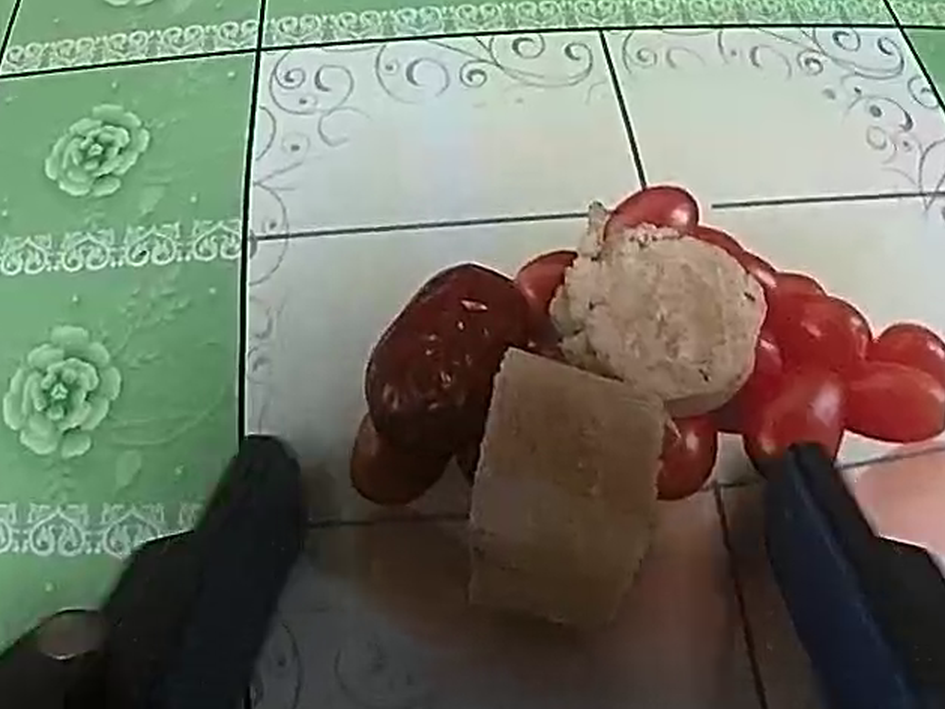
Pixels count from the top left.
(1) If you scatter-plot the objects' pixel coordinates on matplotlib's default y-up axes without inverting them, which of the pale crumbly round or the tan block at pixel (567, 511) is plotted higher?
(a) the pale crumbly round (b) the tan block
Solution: (b)
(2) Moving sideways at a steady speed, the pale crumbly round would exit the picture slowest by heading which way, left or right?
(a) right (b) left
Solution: (b)
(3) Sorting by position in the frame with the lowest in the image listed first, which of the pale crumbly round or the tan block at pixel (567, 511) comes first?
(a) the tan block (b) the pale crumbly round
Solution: (a)
